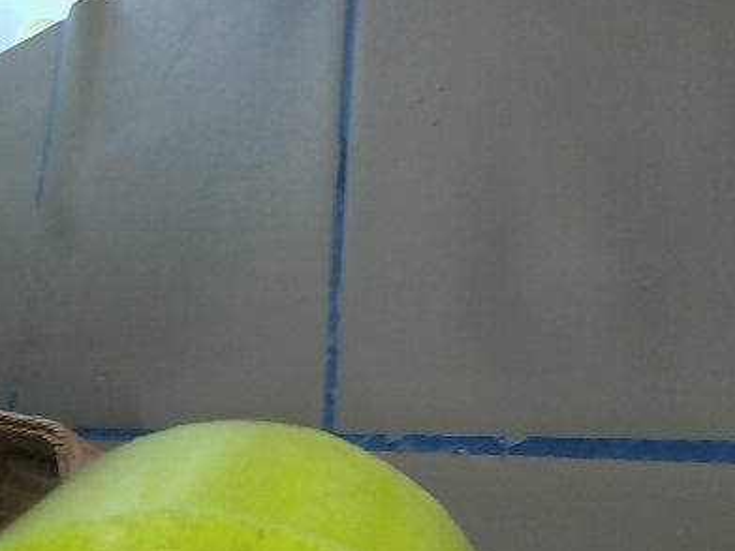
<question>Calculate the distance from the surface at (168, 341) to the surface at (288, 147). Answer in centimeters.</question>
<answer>I get 17.8 cm.</answer>
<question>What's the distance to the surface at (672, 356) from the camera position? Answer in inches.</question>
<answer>About 16.3 in.</answer>
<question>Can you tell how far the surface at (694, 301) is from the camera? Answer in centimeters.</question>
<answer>Around 41.0 cm.</answer>
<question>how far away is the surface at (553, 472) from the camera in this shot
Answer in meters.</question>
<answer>Somewhere near 0.448 m.</answer>
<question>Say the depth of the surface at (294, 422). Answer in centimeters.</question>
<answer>56.9 cm.</answer>
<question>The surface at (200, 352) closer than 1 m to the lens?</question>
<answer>yes</answer>
